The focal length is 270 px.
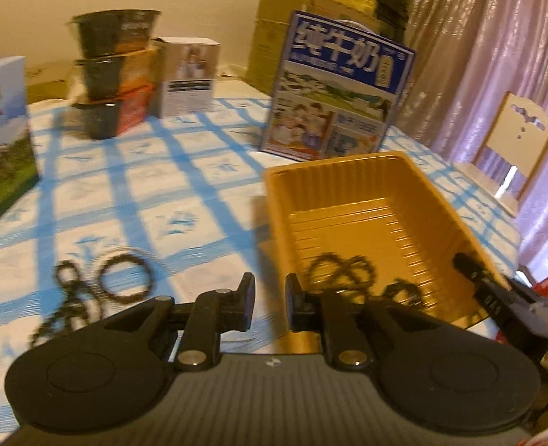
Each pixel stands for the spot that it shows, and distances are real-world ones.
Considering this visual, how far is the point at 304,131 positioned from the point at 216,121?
0.229 meters

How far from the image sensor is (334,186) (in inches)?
14.67

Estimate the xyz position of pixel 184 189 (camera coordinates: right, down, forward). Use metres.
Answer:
(-0.128, -0.047, 0.374)

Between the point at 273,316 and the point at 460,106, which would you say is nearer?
the point at 273,316

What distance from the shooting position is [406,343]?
0.204ft

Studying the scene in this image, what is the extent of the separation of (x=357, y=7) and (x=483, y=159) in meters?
1.101

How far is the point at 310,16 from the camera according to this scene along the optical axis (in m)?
0.353

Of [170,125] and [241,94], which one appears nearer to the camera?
[170,125]

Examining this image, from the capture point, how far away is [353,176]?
36.8cm

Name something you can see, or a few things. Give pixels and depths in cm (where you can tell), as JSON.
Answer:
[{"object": "dark bracelet", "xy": [123, 277]}, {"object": "white chair", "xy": [514, 144]}, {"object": "brown bead string", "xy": [340, 273]}, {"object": "small white box", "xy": [190, 79], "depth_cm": 53.2}, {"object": "blue milk carton", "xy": [335, 100], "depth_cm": 43.9}, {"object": "bead strand", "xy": [68, 299]}]

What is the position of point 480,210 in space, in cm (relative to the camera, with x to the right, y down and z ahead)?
(55.1, -2.6, 57.7)

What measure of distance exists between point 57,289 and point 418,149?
0.996 metres

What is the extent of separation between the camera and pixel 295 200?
37.5 centimetres

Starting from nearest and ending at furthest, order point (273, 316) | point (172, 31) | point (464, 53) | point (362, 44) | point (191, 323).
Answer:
point (191, 323) → point (273, 316) → point (362, 44) → point (172, 31) → point (464, 53)

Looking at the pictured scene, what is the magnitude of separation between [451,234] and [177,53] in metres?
0.590

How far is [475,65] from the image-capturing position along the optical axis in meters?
1.088

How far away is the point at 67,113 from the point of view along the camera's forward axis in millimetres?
476

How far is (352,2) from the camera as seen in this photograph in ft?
3.094
